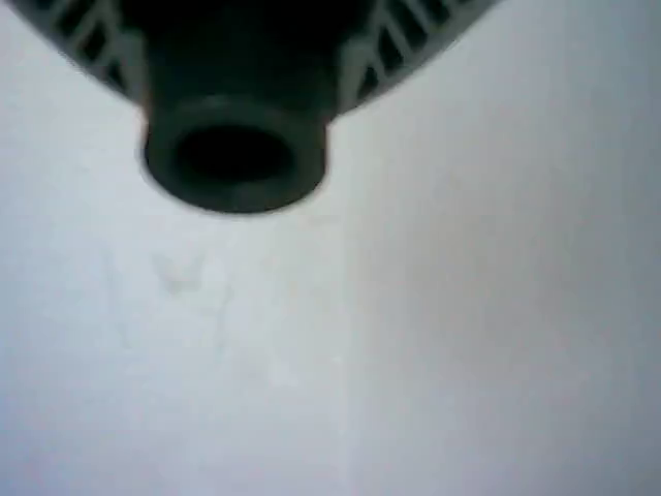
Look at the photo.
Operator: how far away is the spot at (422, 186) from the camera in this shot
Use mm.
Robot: The depth is 247 mm.
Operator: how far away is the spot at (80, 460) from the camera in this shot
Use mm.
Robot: The depth is 239 mm.
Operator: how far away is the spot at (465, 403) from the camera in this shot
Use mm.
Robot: The depth is 233 mm.
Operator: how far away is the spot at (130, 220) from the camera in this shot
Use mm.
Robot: The depth is 253 mm.
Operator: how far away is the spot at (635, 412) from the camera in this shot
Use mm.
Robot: The depth is 229 mm.
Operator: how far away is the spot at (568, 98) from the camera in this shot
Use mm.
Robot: The depth is 248 mm.
